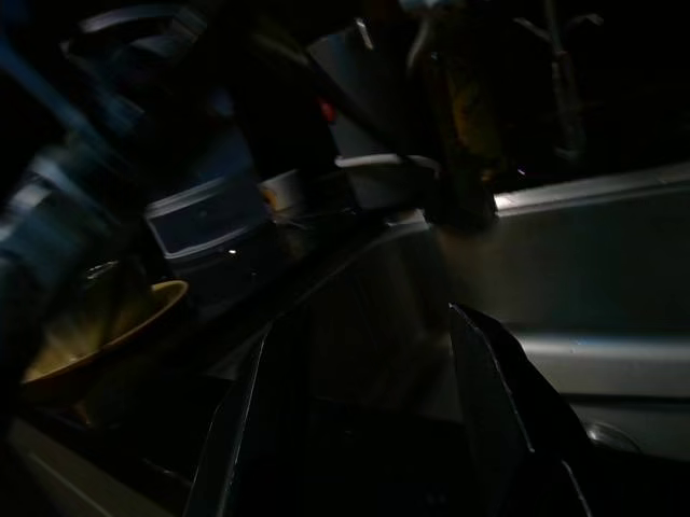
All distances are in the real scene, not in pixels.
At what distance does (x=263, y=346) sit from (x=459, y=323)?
47 mm

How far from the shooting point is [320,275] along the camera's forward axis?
20.90 inches

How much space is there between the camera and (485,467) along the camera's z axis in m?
0.08

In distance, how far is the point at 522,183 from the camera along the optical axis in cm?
52.9

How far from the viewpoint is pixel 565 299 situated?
0.52 m

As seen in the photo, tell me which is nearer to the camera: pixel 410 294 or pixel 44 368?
pixel 44 368

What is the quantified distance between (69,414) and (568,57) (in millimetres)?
598

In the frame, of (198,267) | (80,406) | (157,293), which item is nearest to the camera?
(80,406)

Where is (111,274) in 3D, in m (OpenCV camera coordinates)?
(-0.239, 0.029, 0.444)

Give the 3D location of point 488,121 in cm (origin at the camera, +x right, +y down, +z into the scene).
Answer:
(18.2, -16.0, 55.9)

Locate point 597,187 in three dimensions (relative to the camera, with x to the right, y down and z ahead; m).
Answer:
(0.266, -0.061, 0.462)

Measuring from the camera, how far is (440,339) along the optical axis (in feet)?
2.01

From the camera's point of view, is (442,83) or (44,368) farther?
(442,83)

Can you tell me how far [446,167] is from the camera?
59.4 cm

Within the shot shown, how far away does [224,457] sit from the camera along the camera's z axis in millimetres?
65

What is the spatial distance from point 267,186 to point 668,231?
0.60m

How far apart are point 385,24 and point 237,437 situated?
58.3 centimetres

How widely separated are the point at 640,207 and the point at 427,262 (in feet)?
0.81

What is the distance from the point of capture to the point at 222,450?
6.6 centimetres

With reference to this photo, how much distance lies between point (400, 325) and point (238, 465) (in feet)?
1.84

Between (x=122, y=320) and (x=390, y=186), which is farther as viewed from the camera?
(x=390, y=186)

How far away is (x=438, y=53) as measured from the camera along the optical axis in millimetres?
515

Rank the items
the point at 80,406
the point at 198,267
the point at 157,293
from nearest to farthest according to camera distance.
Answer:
the point at 80,406 → the point at 157,293 → the point at 198,267
